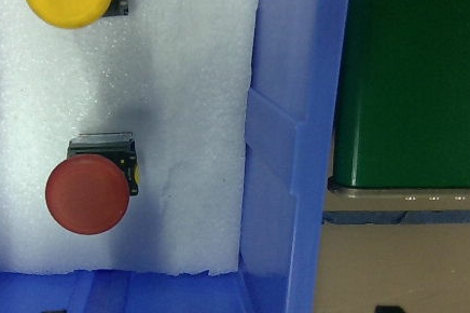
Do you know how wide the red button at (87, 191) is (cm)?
Best guess: 3.8 cm.
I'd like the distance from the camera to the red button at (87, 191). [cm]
22.8 cm, roughly.
